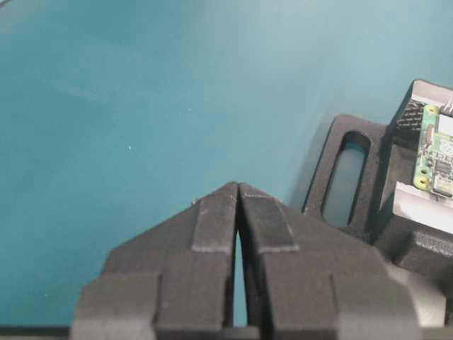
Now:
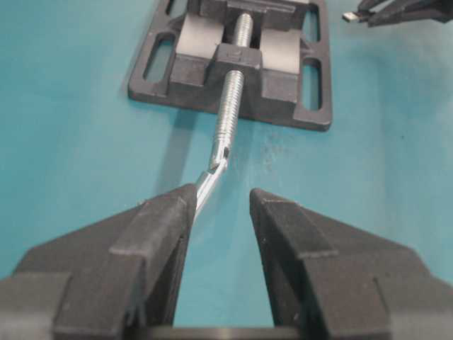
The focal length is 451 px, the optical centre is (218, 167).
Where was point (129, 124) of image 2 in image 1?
out of view
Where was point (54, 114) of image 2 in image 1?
out of view
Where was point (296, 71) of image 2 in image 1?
out of view
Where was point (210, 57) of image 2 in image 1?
out of view
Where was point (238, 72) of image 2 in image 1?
out of view
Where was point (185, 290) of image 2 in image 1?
out of view
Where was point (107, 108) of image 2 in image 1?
out of view
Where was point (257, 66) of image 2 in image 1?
out of view
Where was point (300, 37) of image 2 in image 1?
out of view
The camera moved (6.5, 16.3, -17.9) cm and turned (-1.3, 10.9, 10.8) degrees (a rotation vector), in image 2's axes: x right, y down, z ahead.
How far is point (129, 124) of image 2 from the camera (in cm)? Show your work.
In image 1: out of view, so can't triangulate
Depth by eye ≈ 34.6 cm
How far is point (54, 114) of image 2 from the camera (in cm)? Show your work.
In image 1: out of view, so can't triangulate
Depth by eye ≈ 34.2 cm
